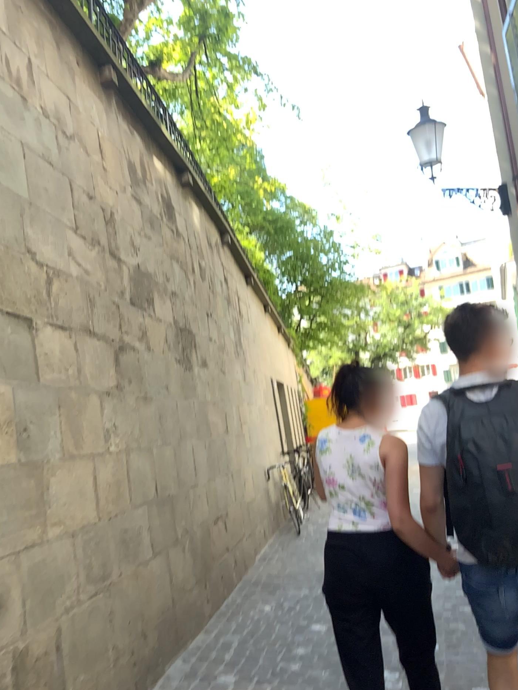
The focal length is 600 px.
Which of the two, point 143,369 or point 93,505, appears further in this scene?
point 143,369

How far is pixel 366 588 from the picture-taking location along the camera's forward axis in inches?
85.0

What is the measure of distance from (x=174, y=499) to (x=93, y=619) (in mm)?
1447

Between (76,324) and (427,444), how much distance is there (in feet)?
6.81

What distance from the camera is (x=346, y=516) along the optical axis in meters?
2.26

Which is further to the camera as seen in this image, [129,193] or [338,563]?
[129,193]

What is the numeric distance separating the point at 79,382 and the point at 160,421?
1187 millimetres

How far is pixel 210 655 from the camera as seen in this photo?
3886 millimetres

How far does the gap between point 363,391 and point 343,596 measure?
76 centimetres

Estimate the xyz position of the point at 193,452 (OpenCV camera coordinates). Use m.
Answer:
(-0.54, 0.89, 4.95)

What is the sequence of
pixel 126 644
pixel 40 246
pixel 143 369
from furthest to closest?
pixel 143 369 > pixel 126 644 > pixel 40 246

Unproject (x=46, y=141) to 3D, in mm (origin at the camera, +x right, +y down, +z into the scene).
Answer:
(-1190, -1142, 3350)

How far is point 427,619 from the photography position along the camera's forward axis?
7.39 ft

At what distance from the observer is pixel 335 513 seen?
229 cm

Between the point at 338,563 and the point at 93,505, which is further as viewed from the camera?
the point at 93,505

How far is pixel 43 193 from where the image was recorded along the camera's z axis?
10.5 feet

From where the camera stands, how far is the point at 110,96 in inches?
185

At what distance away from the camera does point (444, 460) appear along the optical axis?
1964mm

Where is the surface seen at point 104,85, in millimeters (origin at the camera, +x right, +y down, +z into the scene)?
(-1196, -2013, 4636)

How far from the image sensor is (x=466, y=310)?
2057 millimetres

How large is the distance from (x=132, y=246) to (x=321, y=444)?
2.61m

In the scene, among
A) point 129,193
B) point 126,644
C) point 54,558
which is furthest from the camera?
point 129,193

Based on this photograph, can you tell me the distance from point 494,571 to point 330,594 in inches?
25.7
